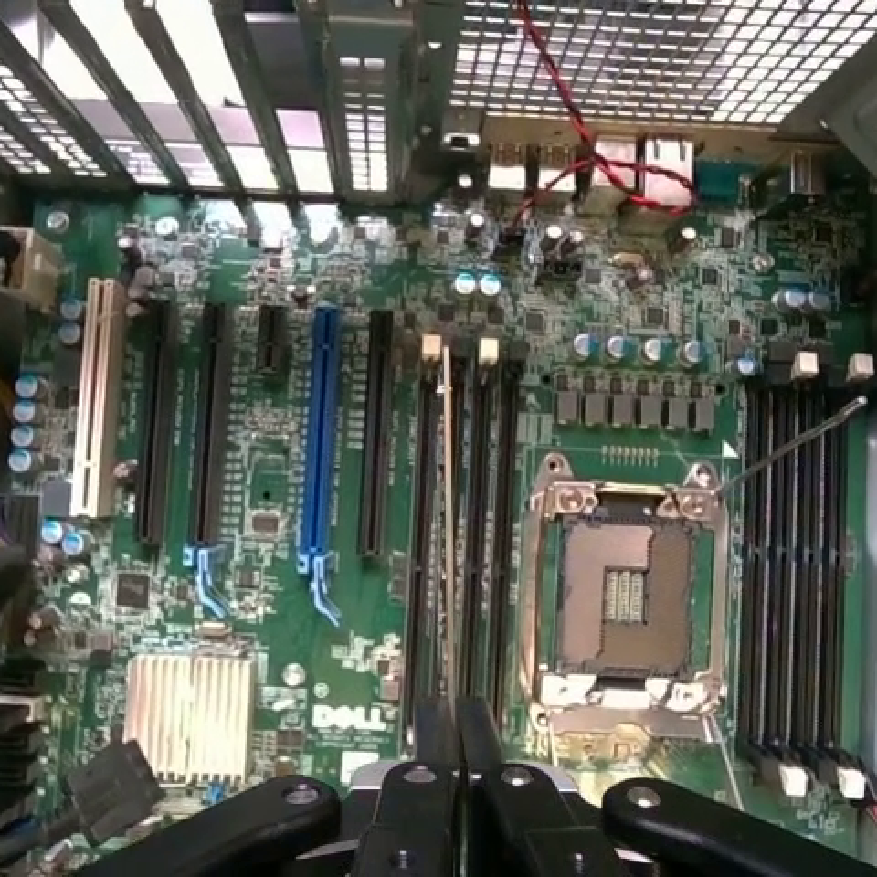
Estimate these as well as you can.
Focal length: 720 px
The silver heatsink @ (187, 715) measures 44 millimetres across.
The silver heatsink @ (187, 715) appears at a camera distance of 257 millimetres.
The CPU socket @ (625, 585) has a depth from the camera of 267 millimetres.
